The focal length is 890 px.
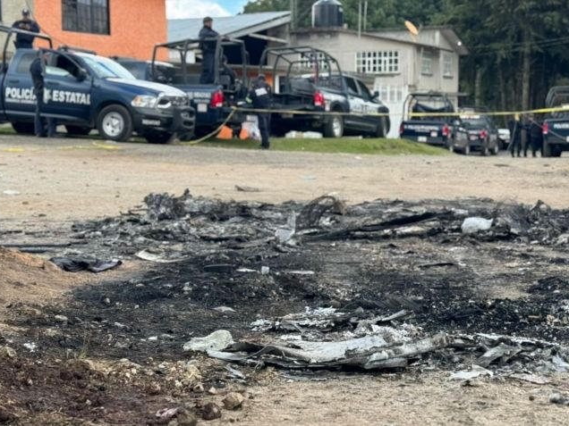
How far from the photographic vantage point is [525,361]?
4.26 m

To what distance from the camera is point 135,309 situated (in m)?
5.32

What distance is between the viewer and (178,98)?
790 inches

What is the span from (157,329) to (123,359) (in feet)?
2.31

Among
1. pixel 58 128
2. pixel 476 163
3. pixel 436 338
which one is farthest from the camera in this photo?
pixel 58 128

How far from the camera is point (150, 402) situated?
358 cm

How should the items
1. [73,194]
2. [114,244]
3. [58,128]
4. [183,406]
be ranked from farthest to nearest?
1. [58,128]
2. [73,194]
3. [114,244]
4. [183,406]

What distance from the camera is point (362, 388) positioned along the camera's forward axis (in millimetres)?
3913

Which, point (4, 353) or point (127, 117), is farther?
point (127, 117)

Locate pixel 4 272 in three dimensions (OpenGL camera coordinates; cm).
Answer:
(-179, -38, -571)

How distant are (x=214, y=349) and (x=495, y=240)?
14.3 feet

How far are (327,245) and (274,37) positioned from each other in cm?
3411

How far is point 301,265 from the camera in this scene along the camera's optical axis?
690 cm

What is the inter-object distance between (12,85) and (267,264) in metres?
15.1

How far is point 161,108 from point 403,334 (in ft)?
51.3

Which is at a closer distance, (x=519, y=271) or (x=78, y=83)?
(x=519, y=271)

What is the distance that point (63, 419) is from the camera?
3270 millimetres

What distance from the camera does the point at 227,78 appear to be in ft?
76.3

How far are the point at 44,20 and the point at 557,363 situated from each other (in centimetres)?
2794

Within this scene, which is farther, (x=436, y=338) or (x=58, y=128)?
(x=58, y=128)

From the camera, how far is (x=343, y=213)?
9814mm

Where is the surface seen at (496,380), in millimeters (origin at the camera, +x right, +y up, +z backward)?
(944, -747, -3988)

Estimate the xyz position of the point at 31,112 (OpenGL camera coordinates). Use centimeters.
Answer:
(-579, 232, -2046)
